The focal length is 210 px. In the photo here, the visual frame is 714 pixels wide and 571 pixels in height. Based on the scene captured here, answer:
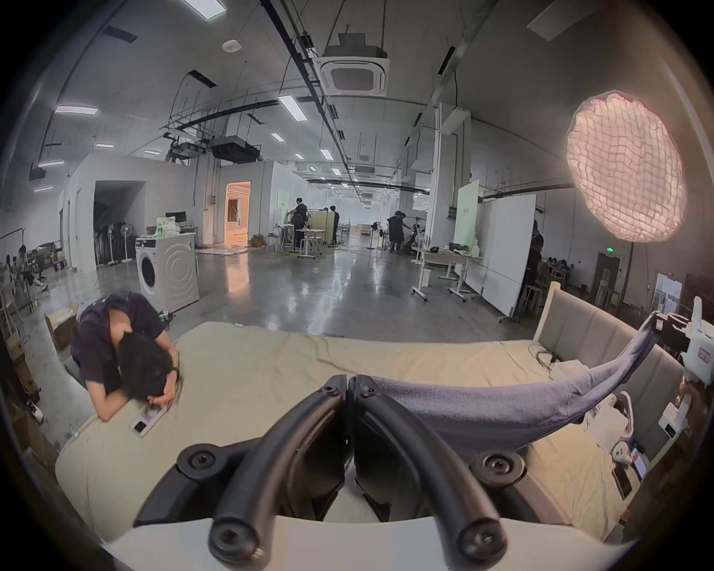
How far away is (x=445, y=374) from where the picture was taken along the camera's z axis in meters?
0.753

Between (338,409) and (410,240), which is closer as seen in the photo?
(338,409)

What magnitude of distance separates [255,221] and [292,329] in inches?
232.88

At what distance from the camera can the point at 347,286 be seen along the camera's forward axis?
342.3 centimetres

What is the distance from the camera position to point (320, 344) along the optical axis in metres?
0.910

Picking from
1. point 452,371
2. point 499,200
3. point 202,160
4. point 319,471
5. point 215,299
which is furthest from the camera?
point 202,160

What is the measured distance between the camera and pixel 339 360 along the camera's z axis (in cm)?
81.0

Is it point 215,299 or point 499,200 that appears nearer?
point 215,299

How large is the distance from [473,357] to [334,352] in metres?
0.653

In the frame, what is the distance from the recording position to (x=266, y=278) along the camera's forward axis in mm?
3448

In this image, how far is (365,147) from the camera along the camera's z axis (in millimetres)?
6591

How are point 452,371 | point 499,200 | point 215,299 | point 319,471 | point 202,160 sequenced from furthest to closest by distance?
1. point 202,160
2. point 499,200
3. point 215,299
4. point 452,371
5. point 319,471

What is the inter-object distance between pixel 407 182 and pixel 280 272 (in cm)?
526.4

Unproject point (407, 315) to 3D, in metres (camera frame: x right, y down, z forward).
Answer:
(0.616, 0.356, 2.505)

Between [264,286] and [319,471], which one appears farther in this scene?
[264,286]

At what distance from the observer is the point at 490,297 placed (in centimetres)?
311.9

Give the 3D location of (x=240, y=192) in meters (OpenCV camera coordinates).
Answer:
(-4.207, -3.405, 6.368)

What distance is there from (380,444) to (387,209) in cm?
735.6

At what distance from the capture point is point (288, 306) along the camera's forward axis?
2448mm

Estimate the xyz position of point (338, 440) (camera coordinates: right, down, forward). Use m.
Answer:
(-0.009, 0.071, 0.081)

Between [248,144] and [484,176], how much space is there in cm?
760.0

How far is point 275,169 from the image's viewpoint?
19.807ft

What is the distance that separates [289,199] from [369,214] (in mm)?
3003
